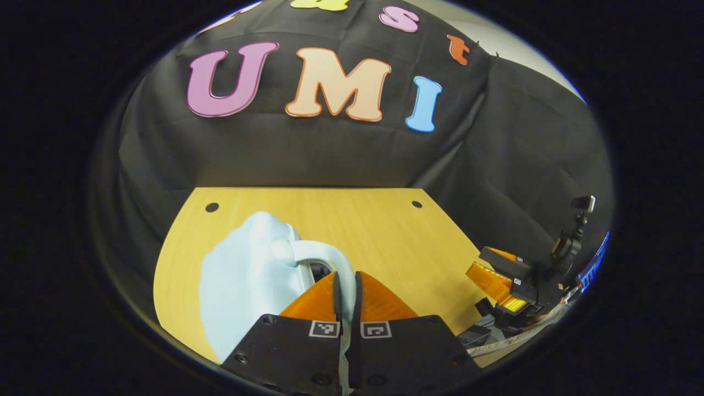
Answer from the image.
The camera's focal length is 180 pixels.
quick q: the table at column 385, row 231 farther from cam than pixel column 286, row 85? yes
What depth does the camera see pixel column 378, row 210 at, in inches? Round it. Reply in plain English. The camera is separated from pixel column 378, row 210 by 26 in.
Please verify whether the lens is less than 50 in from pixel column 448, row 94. yes
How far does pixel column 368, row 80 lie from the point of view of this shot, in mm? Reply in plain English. The camera is separated from pixel column 368, row 80 by 458 mm.
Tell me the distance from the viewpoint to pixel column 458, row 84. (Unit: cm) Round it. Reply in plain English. In camera coordinates, pixel column 458, row 84 has a depth of 55 cm.
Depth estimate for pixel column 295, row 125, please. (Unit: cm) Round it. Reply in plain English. Pixel column 295, row 125 has a depth from the camera of 50 cm.
